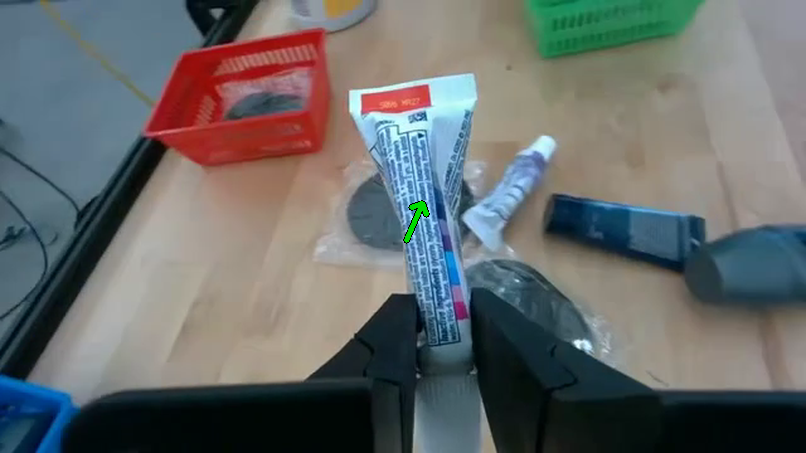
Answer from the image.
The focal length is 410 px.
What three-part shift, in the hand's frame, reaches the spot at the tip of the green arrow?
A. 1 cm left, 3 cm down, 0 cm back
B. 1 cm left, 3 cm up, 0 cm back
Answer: B
